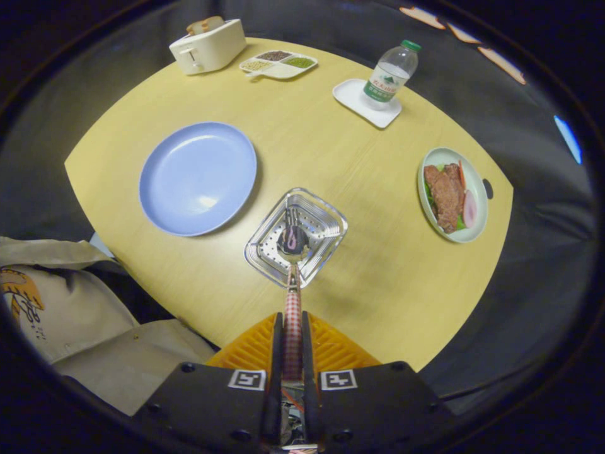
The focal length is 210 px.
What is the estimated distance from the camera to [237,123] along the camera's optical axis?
1.047 ft

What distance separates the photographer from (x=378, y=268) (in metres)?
0.313

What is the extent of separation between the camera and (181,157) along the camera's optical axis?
0.968ft

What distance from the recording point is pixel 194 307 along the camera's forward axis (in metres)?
0.288

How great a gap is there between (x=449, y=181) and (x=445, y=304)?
0.903 feet

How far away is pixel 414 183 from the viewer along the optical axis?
33.5 cm

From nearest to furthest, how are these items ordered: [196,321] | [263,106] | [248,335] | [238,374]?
[238,374] → [248,335] → [196,321] → [263,106]

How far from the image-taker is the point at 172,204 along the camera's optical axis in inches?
11.50

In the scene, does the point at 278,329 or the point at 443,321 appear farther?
the point at 443,321

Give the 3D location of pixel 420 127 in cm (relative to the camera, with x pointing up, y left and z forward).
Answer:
(25.5, -26.2, 35.0)

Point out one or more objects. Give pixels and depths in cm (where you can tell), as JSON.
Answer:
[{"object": "yellow table", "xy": [368, 252], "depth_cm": 31.5}, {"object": "wire cutlery holder", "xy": [322, 241]}, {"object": "blue plate", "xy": [198, 178], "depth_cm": 29.9}, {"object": "spoon", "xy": [293, 287]}, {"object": "water bottle", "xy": [391, 75]}, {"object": "small white tray", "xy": [356, 101], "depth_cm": 33.9}]

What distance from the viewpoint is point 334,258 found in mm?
310

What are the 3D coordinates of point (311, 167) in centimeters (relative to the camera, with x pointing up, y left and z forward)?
(11.1, -1.4, 32.2)

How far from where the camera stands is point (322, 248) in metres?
0.295

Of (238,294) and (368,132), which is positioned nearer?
(238,294)

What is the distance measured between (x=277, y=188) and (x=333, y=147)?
0.129 metres

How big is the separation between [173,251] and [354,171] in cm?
33.8

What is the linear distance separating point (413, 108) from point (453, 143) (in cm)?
13.5
